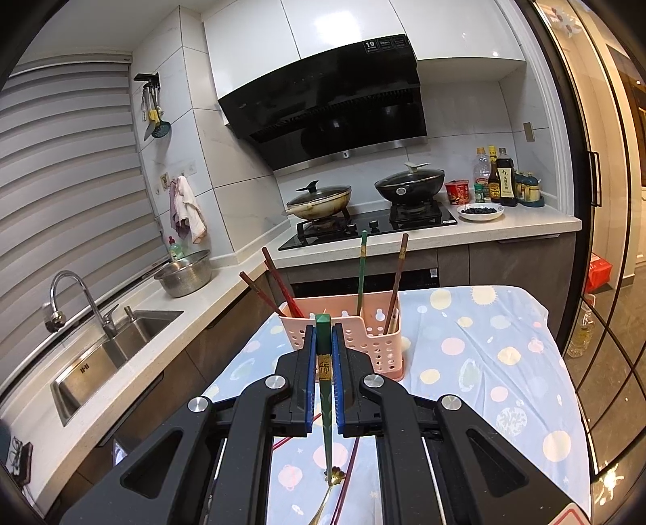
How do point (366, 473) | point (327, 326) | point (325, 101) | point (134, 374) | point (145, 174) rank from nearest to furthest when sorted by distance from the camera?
point (327, 326) → point (366, 473) → point (134, 374) → point (325, 101) → point (145, 174)

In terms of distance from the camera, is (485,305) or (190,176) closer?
(485,305)

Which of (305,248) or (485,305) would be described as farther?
(305,248)

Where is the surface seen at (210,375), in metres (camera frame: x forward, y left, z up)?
(0.680, 0.356, -0.327)

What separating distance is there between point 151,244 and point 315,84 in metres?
1.108

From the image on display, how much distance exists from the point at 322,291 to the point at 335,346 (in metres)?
0.912

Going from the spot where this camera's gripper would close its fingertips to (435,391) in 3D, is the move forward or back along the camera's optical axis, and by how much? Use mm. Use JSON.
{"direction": "forward", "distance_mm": 206}

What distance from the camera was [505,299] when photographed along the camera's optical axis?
464 millimetres

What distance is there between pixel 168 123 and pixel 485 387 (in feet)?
4.680

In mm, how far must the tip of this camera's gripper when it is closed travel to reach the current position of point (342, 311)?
290

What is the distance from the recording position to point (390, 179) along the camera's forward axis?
1.014 m

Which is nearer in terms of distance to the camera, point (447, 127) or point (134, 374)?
point (134, 374)

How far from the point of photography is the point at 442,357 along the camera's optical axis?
1.293ft

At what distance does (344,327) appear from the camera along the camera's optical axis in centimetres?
35.0

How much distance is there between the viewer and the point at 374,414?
68 mm

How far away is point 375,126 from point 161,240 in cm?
126.6

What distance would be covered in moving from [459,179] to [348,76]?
2.584 feet

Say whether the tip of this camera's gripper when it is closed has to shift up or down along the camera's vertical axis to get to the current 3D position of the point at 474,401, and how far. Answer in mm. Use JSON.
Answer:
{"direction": "down", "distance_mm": 158}

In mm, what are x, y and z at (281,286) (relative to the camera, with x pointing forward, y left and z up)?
(420, 73, -25)

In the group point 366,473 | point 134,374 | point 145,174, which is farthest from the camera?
point 145,174

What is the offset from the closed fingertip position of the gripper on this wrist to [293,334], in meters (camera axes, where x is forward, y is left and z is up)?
(0.264, 0.051, -0.066)

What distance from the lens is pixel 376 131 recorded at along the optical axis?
1.093 meters

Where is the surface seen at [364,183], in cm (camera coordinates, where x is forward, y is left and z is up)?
(132.3, -22.4, 49.1)

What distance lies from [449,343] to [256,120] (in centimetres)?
116.2

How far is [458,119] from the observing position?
1011mm

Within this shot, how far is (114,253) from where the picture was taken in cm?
87.0

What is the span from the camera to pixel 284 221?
4.905 ft
